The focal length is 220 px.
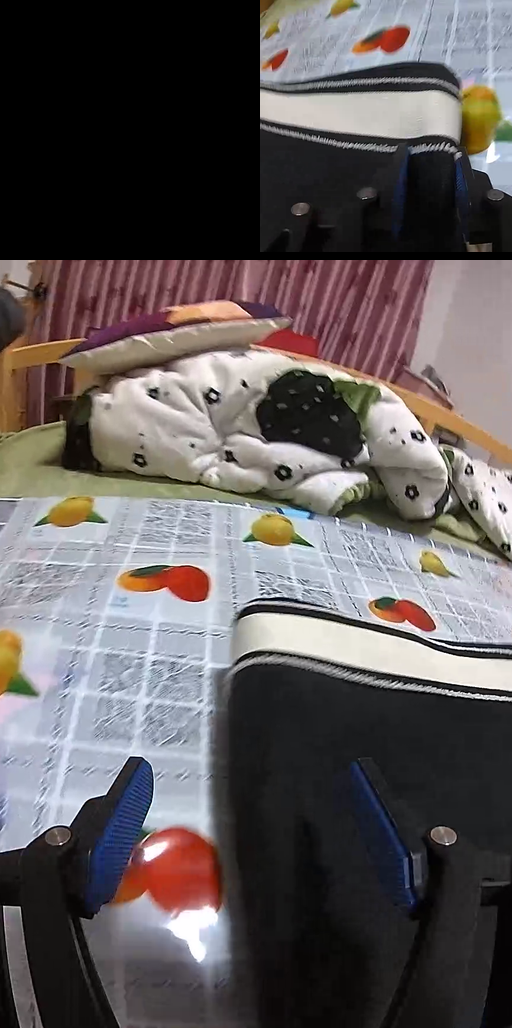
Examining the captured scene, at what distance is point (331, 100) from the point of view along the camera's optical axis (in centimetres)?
16.9

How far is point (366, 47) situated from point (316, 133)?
157 millimetres

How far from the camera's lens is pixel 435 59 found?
0.216 metres

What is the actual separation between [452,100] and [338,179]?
0.299 feet

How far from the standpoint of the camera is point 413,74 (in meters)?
0.143

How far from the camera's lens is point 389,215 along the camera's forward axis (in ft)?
0.243

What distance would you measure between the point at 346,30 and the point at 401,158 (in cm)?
28.5

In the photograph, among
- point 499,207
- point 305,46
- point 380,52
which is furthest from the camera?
point 305,46

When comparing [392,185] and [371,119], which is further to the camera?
[371,119]

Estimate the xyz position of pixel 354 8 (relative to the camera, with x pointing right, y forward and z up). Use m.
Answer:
(-0.066, 0.357, 0.208)

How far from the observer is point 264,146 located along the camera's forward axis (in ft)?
0.615

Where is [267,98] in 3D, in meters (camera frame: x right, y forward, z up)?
(-0.131, 0.213, 0.025)

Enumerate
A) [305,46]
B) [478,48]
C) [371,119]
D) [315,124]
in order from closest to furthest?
[371,119]
[315,124]
[478,48]
[305,46]

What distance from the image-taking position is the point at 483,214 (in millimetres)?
70

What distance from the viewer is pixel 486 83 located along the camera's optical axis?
17.8 cm

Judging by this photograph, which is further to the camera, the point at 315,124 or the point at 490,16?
the point at 490,16

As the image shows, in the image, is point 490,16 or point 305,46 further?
point 305,46

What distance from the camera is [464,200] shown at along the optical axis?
78 mm

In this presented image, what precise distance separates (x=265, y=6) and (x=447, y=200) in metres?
1.052

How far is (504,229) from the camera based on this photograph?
5.8 cm

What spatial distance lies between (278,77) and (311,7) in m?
0.213

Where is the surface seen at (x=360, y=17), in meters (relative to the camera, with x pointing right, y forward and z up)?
(-0.048, 0.329, 0.175)

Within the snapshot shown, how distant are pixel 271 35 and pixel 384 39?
0.391 metres
